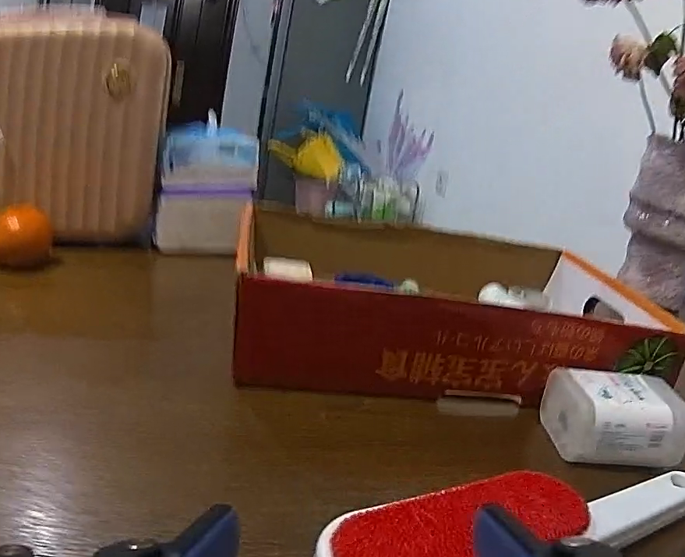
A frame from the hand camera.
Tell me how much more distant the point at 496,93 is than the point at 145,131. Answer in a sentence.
It's 118.7 centimeters deeper.

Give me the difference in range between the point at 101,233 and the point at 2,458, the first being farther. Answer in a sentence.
That's about 32.9 centimeters.

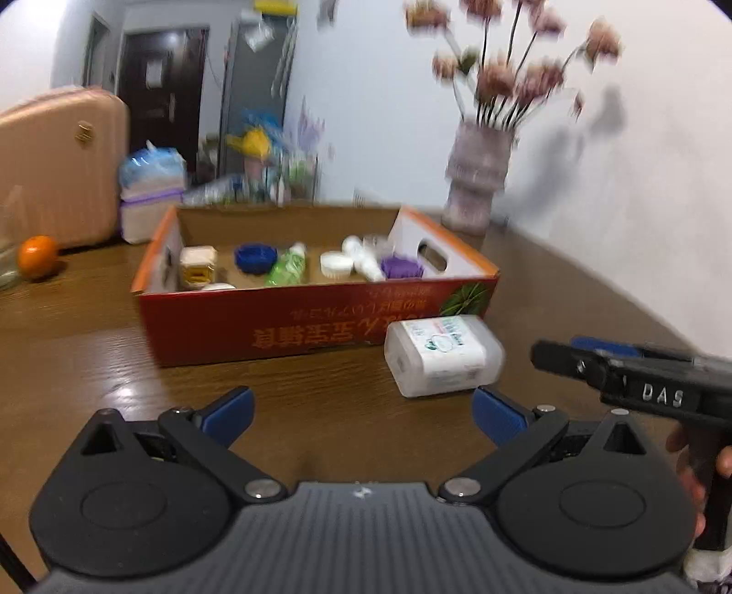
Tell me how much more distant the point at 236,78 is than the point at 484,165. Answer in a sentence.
It's 163.0 centimeters deeper.

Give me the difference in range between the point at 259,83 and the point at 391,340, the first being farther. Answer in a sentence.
That's about 207.3 centimeters.

